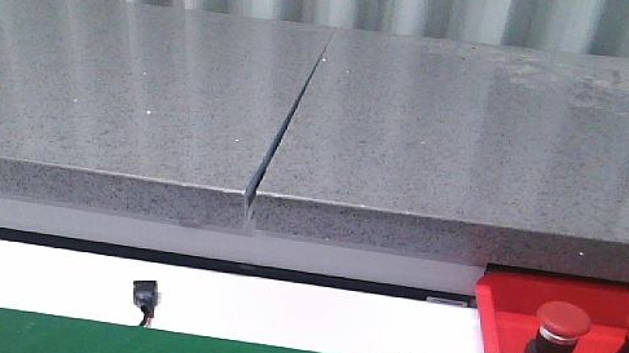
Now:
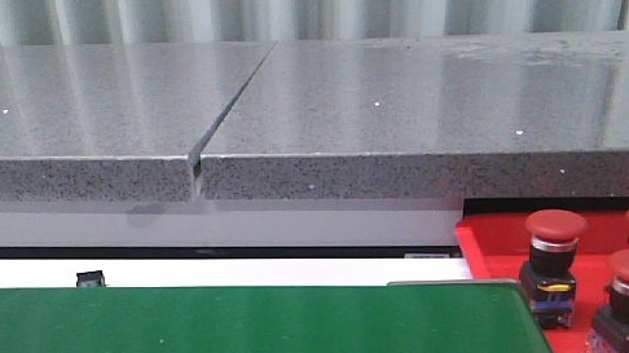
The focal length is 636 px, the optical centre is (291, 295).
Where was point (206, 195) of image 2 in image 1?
[256, 225]
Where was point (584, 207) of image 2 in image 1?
[597, 283]
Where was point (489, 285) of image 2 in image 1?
out of view
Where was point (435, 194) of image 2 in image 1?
[463, 255]
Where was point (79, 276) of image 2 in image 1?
[136, 284]
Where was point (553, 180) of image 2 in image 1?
[571, 260]
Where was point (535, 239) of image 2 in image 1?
[542, 328]
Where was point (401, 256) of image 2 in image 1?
[424, 299]
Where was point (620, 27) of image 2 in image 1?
out of view
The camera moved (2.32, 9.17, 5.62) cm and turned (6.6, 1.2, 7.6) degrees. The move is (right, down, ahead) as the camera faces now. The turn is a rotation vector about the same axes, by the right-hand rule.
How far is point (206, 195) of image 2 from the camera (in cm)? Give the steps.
Match in image 1: (256, 225)
Lens distortion: small
Without the rotation = (256, 225) rotated by (-6.6, -1.2, -7.6) degrees = (239, 304)
Shift in y = 304 − 195 = 109 px
Pixels from centre = 304 − 295 = 9 px
Depth = (focal length × move down − pixels from centre × move ahead) ÷ shift = (636 × 9.17 − 9 × 5.62) ÷ 109 = (5832.12 − 50.58) ÷ 109 = 5781.54 ÷ 109 = 53.0 cm
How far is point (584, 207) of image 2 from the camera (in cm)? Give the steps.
Match in image 1: (597, 283)
Lens distortion: small
Without the rotation = (597, 283) rotated by (-6.6, -1.2, -7.6) degrees = (582, 317)
Shift in y = 317 − 207 = 110 px
Pixels from centre = 317 − 295 = 22 px
Depth = (focal length × move down − pixels from centre × move ahead) ÷ shift = (636 × 9.17 − 22 × 5.62) ÷ 110 = (5832.12 − 123.64) ÷ 110 = 5708.48 ÷ 110 = 51.9 cm
